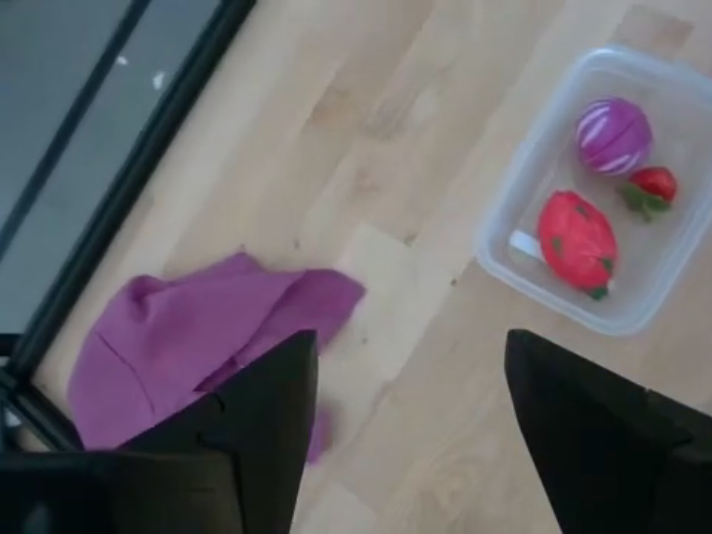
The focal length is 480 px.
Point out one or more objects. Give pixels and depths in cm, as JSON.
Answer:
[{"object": "red fruit", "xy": [577, 242], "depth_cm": 30.8}, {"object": "small strawberry", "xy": [650, 186], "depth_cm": 31.7}]

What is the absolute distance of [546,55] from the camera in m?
0.375

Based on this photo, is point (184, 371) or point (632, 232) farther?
point (184, 371)

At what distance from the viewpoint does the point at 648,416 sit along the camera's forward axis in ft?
0.211

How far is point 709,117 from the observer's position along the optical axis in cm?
31.6

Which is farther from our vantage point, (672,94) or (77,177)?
(77,177)

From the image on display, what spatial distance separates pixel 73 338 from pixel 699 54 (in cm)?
58.8

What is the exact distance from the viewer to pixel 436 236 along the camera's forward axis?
383 millimetres

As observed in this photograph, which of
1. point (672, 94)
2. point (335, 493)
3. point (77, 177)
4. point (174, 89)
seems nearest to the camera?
point (672, 94)

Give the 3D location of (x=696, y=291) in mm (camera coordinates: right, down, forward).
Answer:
(238, 17, 324)

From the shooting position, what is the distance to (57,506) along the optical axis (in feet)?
0.118

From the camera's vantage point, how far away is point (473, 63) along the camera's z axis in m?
0.392

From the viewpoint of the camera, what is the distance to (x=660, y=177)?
0.313 m

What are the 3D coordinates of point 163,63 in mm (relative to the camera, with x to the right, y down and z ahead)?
(-611, -649, 1547)

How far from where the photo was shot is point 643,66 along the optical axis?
307 mm

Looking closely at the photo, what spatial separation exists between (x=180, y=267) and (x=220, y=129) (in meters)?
0.134

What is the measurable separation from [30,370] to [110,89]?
1.409 meters

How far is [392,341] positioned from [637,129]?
0.230m
